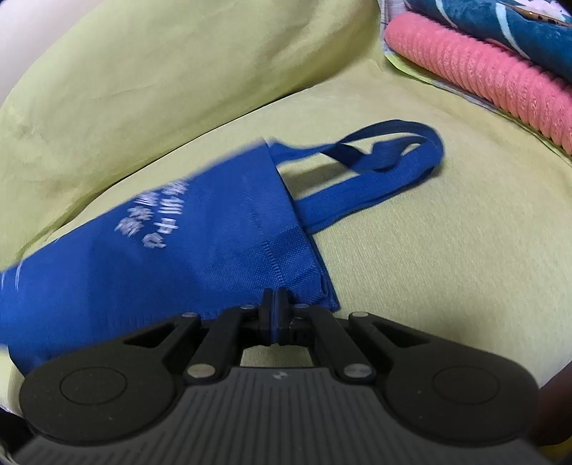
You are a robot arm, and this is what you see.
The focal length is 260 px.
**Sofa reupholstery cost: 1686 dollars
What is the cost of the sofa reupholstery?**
The sofa reupholstery costs 1686 dollars.

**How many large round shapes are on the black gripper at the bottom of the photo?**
Two round shapes.

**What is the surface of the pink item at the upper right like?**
It has a bumpy, puckered texture.

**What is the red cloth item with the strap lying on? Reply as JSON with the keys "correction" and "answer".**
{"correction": "The cloth item with the strap is blue, not red.", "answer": "a pale green padded surface"}

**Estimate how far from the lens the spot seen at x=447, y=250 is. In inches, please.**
5.9 in.

